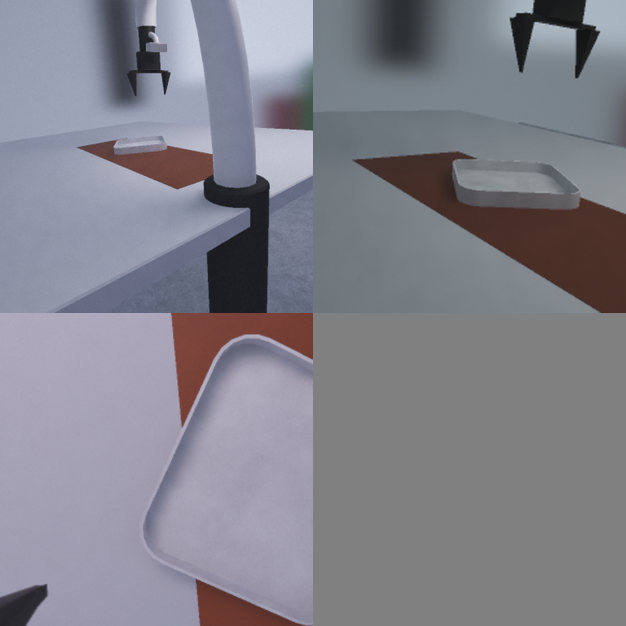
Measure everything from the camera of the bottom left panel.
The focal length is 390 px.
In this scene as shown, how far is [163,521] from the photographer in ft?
0.878

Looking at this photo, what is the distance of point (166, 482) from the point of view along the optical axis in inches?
10.40

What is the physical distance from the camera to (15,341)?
266mm

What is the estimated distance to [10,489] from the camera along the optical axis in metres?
0.279

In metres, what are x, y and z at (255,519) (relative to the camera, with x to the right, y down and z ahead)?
(0.069, 0.035, 0.261)

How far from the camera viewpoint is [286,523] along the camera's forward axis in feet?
0.852

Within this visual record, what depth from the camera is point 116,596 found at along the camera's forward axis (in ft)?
0.923

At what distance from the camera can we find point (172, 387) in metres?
0.260

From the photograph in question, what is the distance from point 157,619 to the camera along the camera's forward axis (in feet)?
0.921

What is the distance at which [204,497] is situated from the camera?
0.863 ft

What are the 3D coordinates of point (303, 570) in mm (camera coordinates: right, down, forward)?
(105, 72, 262)
